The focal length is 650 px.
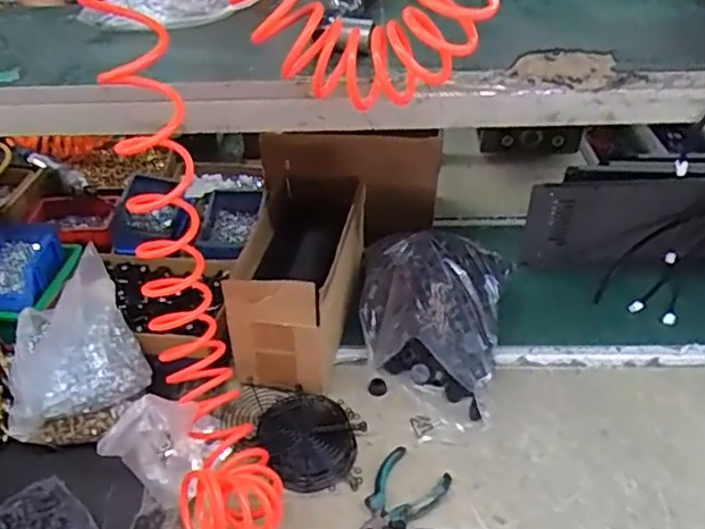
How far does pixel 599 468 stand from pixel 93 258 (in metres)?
0.70

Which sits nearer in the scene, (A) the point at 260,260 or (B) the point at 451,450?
(B) the point at 451,450

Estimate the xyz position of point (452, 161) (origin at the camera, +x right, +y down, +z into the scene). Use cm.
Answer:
(20.3, -21.0, 133.8)

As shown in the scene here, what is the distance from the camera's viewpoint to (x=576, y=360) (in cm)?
91.7

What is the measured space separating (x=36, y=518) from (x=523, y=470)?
561mm

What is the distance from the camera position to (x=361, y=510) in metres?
0.74

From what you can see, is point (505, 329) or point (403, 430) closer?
point (403, 430)

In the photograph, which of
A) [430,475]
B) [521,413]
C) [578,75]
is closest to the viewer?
[578,75]

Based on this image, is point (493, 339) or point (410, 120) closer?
point (410, 120)

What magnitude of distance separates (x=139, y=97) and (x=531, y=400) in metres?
0.63

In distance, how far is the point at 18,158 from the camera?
4.528ft

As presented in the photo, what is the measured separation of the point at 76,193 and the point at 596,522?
1037 millimetres

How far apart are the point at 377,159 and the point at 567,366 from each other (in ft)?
1.54

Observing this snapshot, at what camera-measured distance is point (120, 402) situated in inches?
32.16

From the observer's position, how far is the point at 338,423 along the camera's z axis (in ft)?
2.68

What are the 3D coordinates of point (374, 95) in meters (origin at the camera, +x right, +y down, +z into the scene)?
(0.021, -0.170, 0.657)

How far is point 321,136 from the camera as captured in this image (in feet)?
3.73

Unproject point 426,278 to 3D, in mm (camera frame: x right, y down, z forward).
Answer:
(104, 20, 923)

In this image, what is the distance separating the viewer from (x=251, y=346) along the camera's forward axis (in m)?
0.85

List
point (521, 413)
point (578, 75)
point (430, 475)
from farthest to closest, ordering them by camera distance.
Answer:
point (521, 413)
point (430, 475)
point (578, 75)

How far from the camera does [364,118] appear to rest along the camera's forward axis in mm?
705

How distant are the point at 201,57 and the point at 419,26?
43.5cm

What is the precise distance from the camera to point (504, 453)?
0.80m
